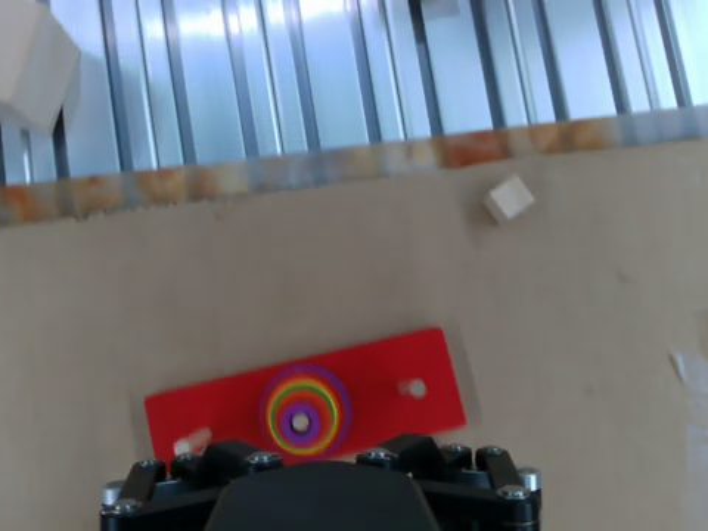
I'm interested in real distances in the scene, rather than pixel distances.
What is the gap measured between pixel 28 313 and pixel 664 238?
0.389m

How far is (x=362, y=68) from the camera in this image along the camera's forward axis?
43.3 cm

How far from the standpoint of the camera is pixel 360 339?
401 millimetres

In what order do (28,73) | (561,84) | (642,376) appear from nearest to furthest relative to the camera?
(28,73)
(642,376)
(561,84)

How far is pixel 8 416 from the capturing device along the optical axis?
385 mm

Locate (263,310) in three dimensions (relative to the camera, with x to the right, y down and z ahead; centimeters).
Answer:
(-5.5, 2.7, 40.1)

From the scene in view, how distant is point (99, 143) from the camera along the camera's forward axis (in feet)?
1.371

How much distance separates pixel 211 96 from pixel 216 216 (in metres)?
0.080

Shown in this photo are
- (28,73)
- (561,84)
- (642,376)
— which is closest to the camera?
(28,73)

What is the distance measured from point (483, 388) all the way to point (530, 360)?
0.033 m

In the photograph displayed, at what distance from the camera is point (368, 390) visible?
1.265ft

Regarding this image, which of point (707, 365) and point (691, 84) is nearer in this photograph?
point (707, 365)

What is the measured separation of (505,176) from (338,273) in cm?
12.1

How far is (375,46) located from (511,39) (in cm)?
8.8

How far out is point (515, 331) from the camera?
1.332 feet

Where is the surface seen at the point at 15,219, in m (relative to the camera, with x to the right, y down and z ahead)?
(-0.210, -0.029, 0.407)

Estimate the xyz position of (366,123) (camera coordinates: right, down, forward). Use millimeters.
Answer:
(8, -91, 428)

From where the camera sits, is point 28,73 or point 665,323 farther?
point 665,323

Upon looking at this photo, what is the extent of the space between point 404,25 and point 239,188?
0.496 ft

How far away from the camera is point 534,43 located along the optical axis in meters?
0.440

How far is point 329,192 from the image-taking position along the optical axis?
41.4 cm

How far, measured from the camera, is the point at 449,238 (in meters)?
0.413
